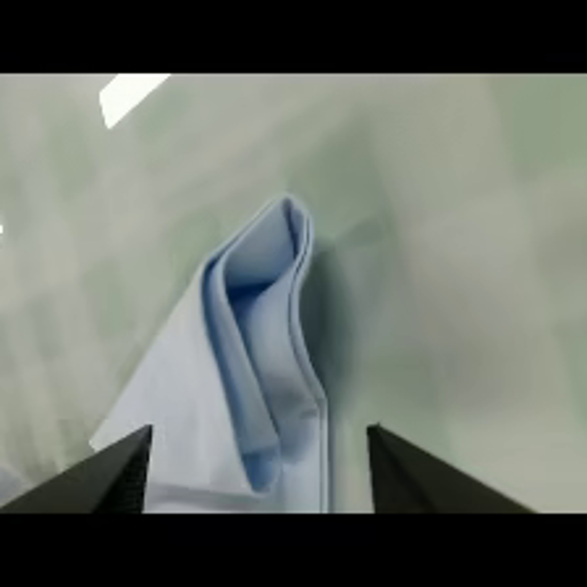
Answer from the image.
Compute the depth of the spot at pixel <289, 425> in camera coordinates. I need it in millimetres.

227 millimetres.

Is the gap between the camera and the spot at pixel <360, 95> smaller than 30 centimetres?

Yes.

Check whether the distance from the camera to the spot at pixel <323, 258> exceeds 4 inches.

Yes.

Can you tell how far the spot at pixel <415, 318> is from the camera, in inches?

7 inches.

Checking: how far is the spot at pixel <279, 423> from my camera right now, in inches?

9 inches.

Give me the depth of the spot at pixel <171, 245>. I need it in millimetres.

266 millimetres.

